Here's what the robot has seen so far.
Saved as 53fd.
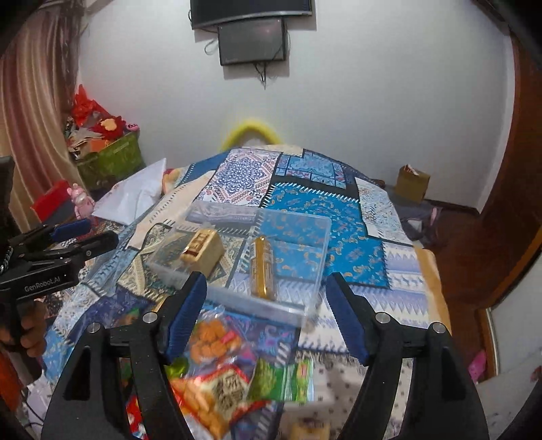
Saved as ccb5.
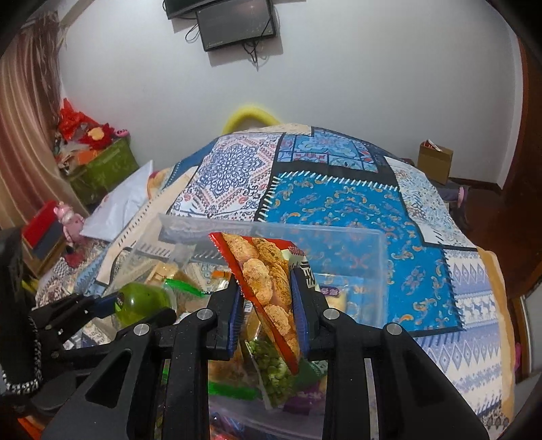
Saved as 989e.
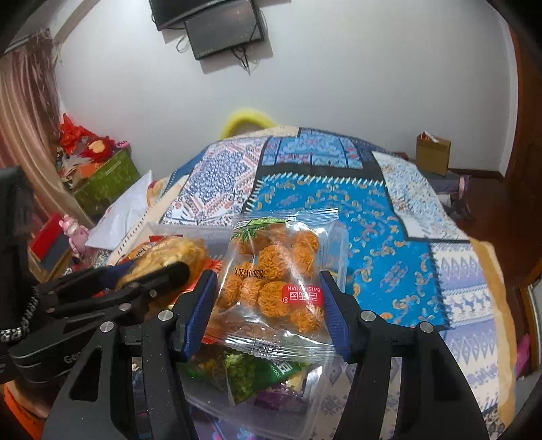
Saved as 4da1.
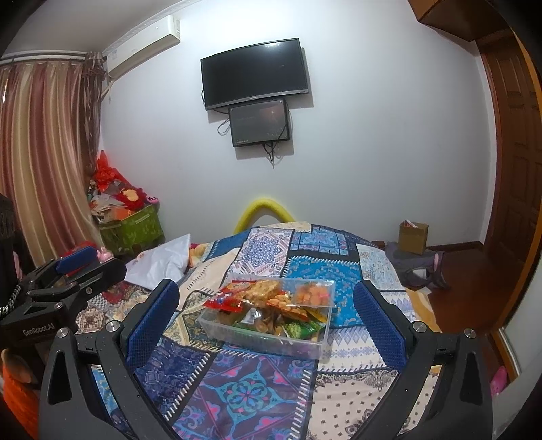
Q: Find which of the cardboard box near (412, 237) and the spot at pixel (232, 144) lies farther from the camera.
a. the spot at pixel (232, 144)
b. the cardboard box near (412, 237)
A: a. the spot at pixel (232, 144)
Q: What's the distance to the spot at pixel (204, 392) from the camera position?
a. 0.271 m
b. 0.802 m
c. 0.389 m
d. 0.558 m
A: a. 0.271 m
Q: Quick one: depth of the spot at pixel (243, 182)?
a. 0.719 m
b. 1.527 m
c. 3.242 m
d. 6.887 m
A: b. 1.527 m
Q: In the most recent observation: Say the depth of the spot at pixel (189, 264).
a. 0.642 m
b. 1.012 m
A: b. 1.012 m
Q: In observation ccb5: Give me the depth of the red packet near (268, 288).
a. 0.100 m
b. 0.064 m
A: a. 0.100 m
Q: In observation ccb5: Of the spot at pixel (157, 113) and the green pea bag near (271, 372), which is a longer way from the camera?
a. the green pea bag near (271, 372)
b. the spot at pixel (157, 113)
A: b. the spot at pixel (157, 113)
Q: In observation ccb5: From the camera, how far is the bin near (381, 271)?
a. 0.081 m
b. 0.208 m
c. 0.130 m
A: c. 0.130 m
